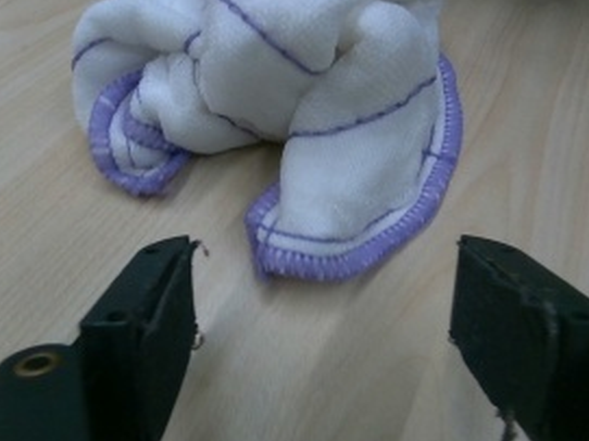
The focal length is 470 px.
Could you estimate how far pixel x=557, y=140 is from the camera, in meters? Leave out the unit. 0.165
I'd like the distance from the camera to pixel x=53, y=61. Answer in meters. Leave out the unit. 0.173
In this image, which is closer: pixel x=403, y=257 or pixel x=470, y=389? pixel x=470, y=389
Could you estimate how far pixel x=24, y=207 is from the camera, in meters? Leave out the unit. 0.134
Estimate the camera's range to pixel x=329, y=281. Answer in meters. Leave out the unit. 0.127
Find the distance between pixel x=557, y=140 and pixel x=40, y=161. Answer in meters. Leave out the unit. 0.171
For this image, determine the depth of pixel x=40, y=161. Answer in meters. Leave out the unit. 0.144
